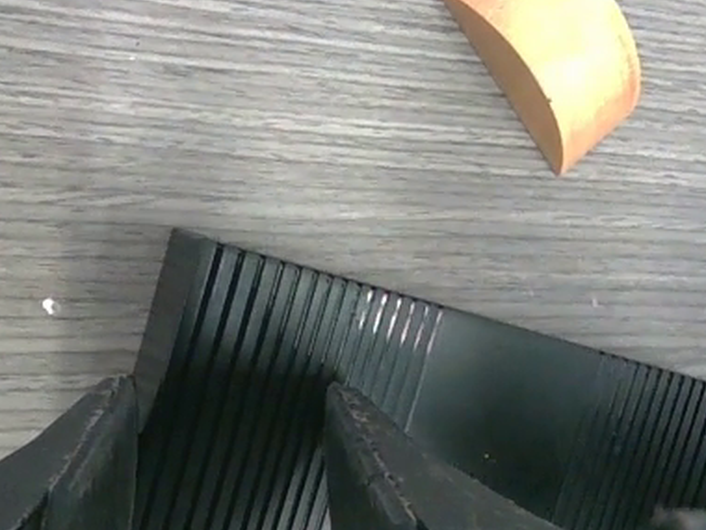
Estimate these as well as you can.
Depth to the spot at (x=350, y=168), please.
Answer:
I'd estimate 17.7 centimeters.
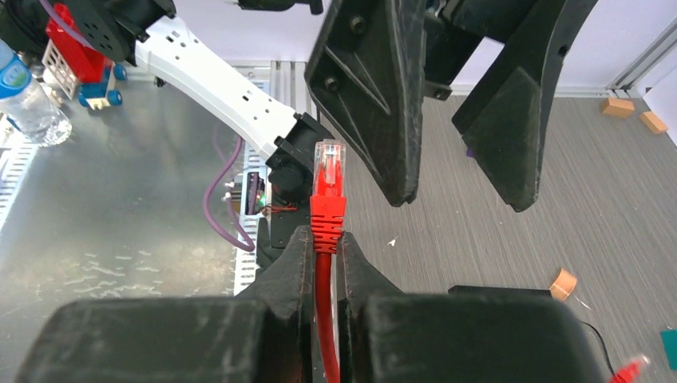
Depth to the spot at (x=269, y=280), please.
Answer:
I'd estimate 8.9 centimeters.
